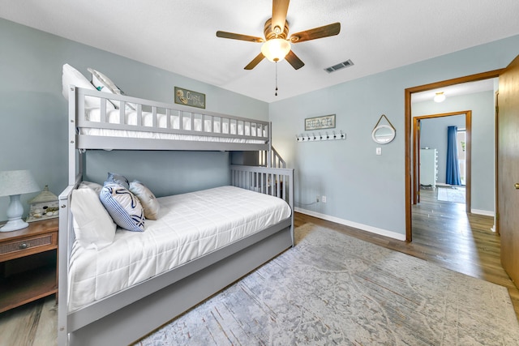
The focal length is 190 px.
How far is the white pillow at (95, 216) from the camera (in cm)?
108.7
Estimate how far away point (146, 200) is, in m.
1.629
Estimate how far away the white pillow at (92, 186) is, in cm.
171.6
